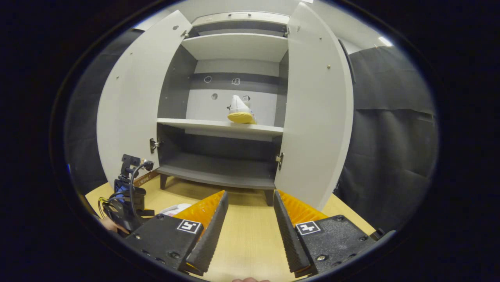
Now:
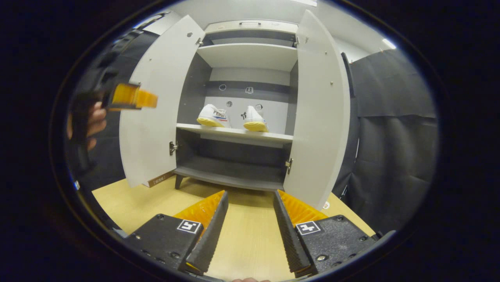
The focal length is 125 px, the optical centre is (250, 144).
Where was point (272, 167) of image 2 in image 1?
[261, 162]
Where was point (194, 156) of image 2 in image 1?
[178, 153]
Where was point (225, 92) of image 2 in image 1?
[210, 84]
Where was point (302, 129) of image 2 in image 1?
[293, 121]
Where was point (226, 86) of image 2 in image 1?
[211, 78]
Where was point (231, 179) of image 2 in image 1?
[218, 177]
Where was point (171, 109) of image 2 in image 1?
[151, 104]
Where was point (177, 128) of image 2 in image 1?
[158, 123]
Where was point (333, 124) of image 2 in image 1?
[334, 112]
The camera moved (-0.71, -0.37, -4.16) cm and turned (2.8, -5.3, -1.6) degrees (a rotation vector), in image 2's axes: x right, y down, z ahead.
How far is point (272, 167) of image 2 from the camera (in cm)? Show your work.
In image 1: (261, 162)
Lens distortion: small
Without the rotation = (261, 162) rotated by (-2.8, 5.3, 1.6) degrees = (272, 169)
Shift in y = 169 - 167 = 2 px, too small to triangulate
Depth by eye ≈ 61.9 cm
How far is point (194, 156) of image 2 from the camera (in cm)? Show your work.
In image 1: (178, 153)
Lens distortion: too large to triangulate
Depth by eye ≈ 62.4 cm
